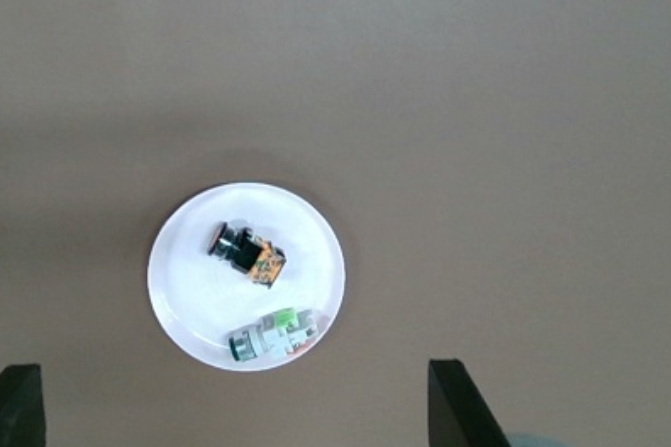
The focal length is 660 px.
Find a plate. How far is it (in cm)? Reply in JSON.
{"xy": [200, 298], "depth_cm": 62.9}
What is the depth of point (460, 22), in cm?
60.8
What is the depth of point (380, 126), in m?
0.619
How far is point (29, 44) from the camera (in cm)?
59.6
